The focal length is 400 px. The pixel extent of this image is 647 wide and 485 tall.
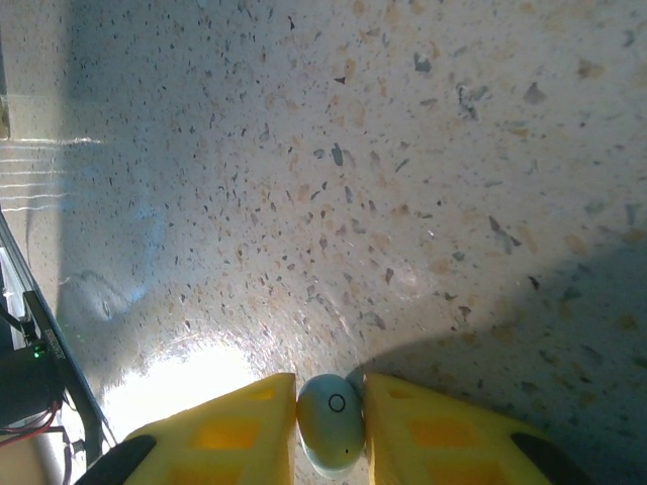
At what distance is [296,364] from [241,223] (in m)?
0.045

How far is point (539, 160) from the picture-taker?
0.061 m

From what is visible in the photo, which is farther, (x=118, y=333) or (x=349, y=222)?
(x=118, y=333)

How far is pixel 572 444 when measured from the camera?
6.5 centimetres

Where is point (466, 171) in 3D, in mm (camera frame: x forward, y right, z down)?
(70, 25, -13)

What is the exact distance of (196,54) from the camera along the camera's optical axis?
0.124m

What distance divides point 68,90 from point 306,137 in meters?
0.201

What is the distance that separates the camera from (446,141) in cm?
7.2

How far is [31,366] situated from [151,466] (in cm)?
37.7

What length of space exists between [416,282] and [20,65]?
0.358m

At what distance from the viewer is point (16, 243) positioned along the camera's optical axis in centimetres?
45.1

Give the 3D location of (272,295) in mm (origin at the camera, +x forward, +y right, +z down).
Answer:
(117, -15, 14)

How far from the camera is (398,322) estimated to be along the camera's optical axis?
86mm

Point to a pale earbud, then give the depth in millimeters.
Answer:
(331, 422), 90 millimeters

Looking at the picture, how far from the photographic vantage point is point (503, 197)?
6.6 centimetres

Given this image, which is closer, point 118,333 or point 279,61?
point 279,61

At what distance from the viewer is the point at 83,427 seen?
0.305 metres

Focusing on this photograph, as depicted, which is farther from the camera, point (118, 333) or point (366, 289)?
point (118, 333)
